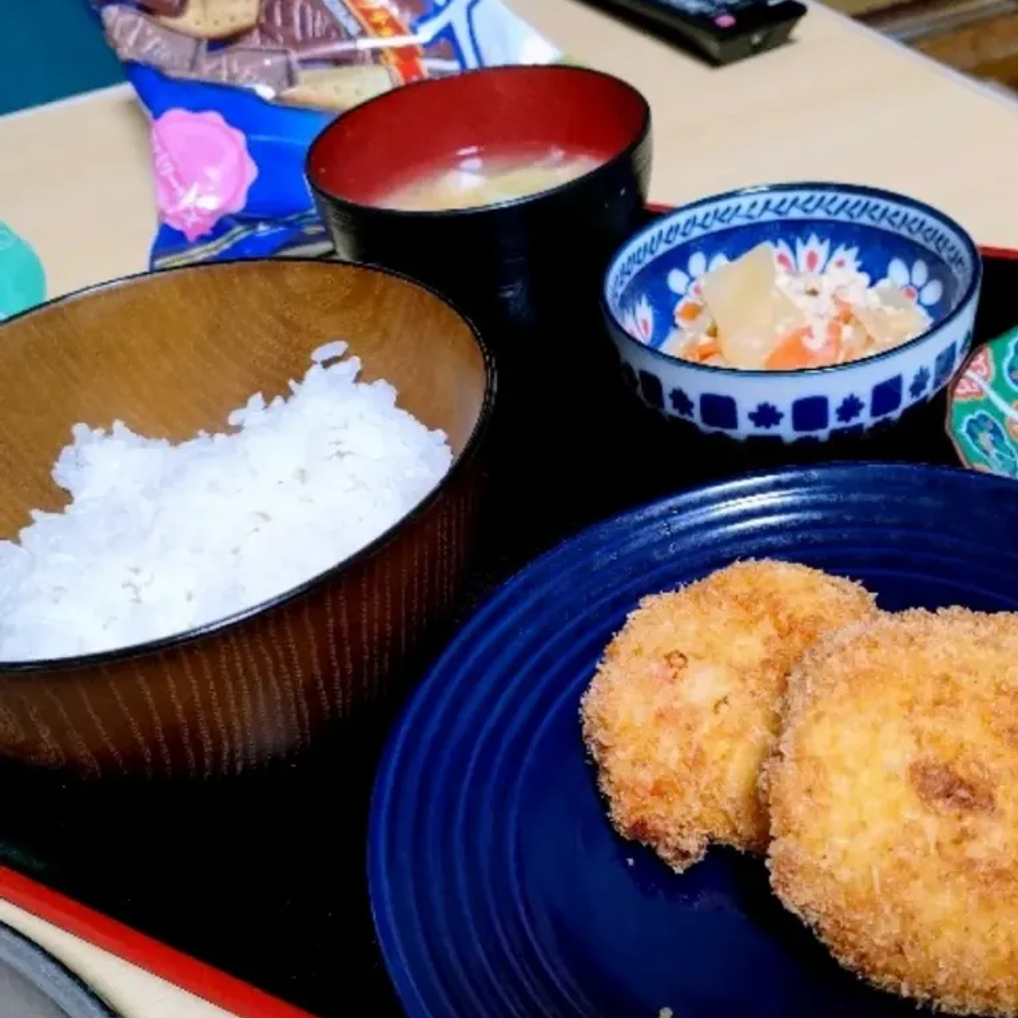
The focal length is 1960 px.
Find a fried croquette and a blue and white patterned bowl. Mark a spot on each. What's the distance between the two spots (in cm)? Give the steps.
Fried croquette: at (959, 810), depth: about 43.3 cm
Blue and white patterned bowl: at (807, 247), depth: about 59.5 cm
Gap across the image: about 15.2 cm
Depth gap = 59.5 - 43.3 = 16.2 cm
Straight-line distance = sqrt(gap across the image^2 + depth gap^2) = sqrt(15.2^2 + 16.2^2) = 22.2 cm
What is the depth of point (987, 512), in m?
0.50
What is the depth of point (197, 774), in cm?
46.1
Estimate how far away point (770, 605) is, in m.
0.48
